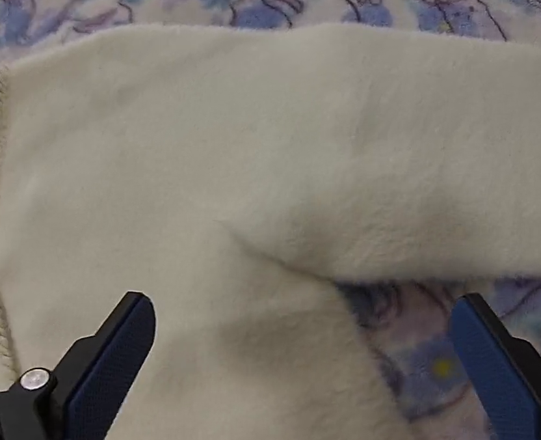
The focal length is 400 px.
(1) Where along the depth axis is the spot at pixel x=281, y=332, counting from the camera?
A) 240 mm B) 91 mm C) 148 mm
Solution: A) 240 mm
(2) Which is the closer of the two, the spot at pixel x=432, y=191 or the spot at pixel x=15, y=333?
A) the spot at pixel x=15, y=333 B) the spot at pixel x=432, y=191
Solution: B) the spot at pixel x=432, y=191
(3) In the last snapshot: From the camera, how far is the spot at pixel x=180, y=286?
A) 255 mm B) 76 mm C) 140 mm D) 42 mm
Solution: A) 255 mm
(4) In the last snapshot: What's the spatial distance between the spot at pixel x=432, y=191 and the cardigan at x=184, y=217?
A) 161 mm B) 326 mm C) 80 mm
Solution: A) 161 mm
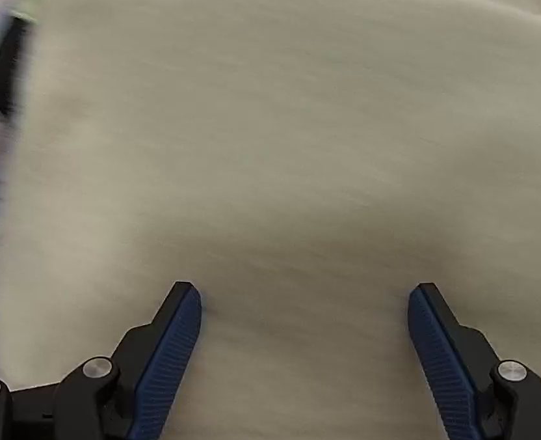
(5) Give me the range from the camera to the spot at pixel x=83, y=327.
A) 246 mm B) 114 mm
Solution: B) 114 mm
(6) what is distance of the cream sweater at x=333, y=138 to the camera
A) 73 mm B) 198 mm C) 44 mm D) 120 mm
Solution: D) 120 mm
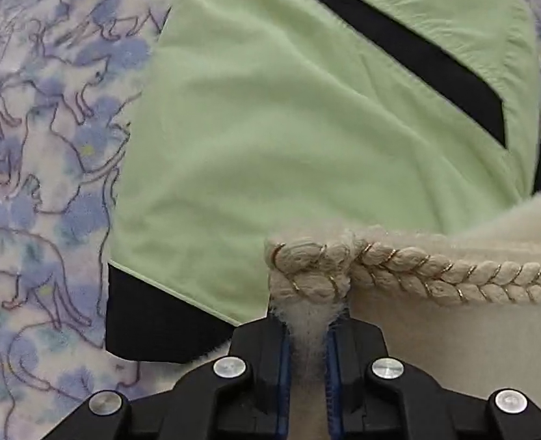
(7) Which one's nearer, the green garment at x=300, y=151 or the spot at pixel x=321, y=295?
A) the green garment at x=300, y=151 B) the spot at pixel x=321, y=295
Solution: B) the spot at pixel x=321, y=295
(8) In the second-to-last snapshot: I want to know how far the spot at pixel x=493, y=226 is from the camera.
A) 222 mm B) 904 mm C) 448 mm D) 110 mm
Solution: D) 110 mm
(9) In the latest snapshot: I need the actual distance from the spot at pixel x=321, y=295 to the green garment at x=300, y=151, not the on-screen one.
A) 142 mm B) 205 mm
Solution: A) 142 mm
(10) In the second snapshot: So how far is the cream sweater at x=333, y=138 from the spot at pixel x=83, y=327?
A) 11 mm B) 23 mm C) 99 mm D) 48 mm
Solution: C) 99 mm
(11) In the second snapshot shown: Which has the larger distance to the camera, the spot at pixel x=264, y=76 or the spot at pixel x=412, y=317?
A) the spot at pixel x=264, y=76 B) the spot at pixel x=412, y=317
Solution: A) the spot at pixel x=264, y=76
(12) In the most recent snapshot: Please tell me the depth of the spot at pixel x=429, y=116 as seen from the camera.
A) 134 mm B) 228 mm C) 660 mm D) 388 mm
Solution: B) 228 mm
